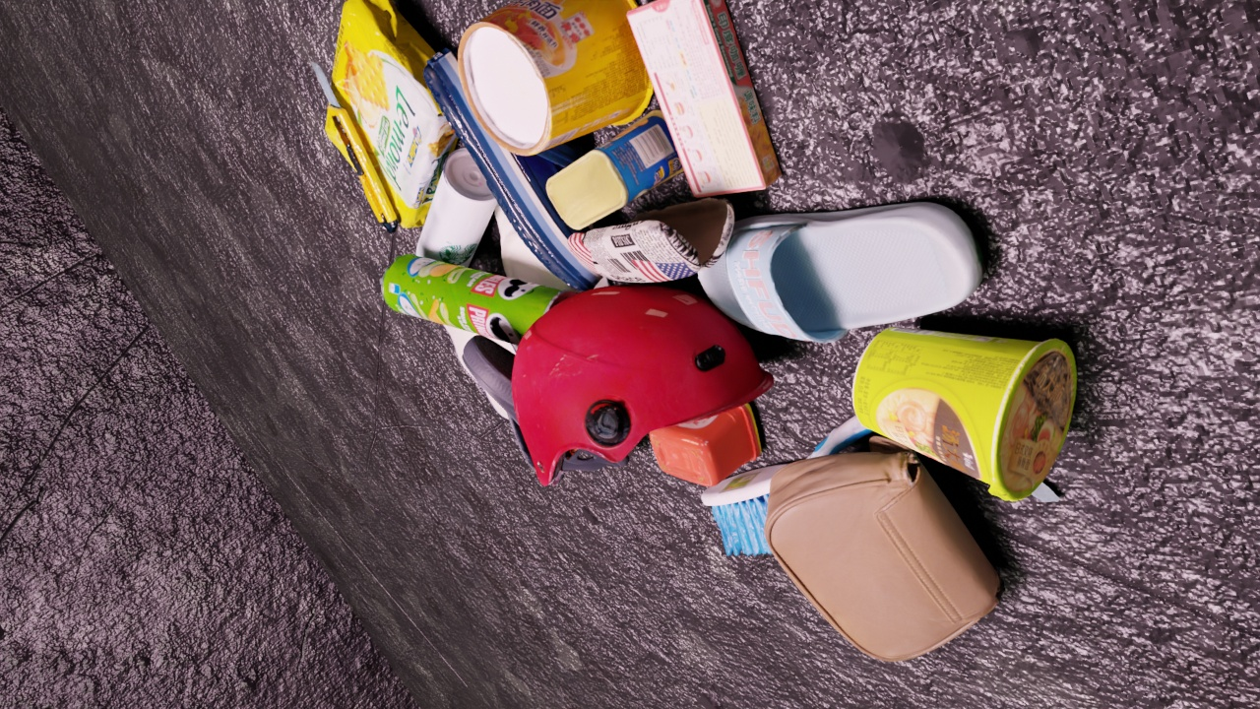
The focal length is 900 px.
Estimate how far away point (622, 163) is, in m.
0.74
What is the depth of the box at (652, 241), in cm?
75.7
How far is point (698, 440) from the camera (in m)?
0.86
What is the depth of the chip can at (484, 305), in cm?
96.6
